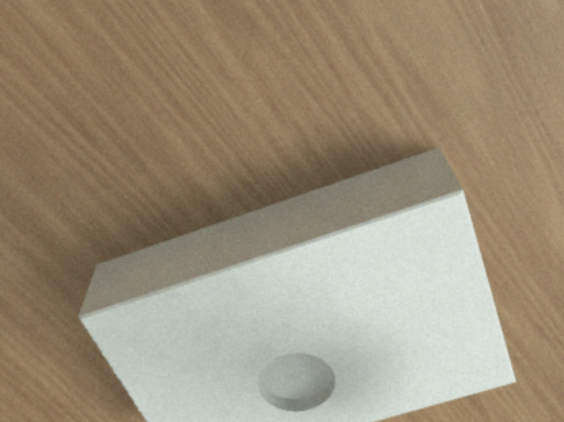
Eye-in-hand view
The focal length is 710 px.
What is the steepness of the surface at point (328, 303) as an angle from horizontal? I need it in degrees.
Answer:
Approx. 0°.
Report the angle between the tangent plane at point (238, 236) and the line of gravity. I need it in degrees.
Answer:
Approx. 0°.
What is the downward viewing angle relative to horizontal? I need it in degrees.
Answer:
Approx. 61°.
